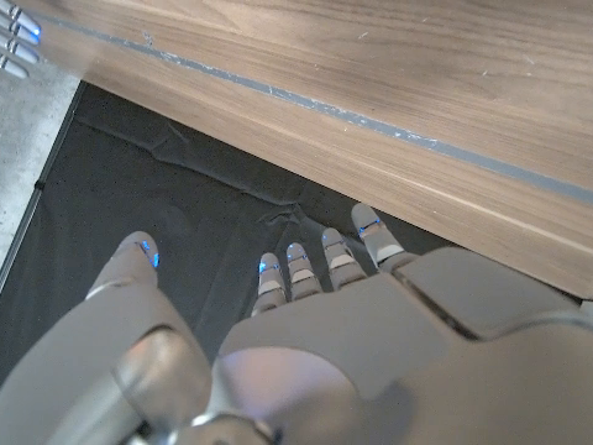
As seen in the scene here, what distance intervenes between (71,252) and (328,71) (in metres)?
0.76

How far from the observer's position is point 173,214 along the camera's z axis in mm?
605

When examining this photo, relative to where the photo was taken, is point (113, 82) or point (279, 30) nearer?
point (279, 30)

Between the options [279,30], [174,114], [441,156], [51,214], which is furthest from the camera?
[51,214]

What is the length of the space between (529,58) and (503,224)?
24.2 centimetres

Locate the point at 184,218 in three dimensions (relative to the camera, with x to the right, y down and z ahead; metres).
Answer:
(-0.255, -0.009, 0.596)

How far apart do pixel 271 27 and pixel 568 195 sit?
28.9 cm

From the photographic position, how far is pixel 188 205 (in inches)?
23.68

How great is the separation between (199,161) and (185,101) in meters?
0.15

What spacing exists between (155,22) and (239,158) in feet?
1.01

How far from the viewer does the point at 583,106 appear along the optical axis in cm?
18.7

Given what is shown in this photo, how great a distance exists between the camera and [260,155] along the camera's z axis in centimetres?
57.5

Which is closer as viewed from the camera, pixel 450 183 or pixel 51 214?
pixel 450 183

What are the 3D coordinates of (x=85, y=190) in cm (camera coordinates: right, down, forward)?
(-57.5, -7.9, 68.8)

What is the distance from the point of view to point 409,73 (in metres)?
0.22

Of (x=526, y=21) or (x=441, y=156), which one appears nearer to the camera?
(x=526, y=21)

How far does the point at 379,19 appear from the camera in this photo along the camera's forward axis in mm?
191

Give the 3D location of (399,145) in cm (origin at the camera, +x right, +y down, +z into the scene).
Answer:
(10.8, -7.6, 31.2)

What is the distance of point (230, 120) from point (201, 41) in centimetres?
18.4

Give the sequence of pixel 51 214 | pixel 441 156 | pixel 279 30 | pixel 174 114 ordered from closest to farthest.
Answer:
pixel 279 30, pixel 441 156, pixel 174 114, pixel 51 214

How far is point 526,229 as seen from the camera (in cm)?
35.2

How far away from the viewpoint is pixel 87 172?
703 millimetres

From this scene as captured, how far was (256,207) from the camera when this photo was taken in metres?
0.56
